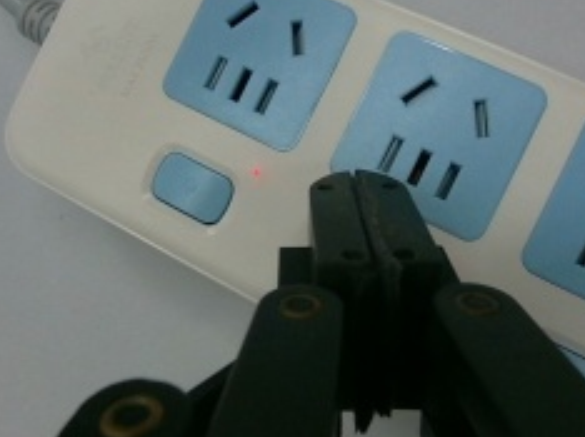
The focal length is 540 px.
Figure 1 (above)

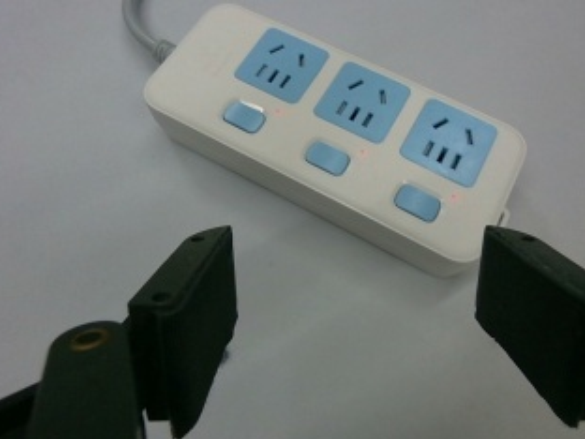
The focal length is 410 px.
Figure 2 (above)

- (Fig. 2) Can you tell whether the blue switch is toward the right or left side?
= right
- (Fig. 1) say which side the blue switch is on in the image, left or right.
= left
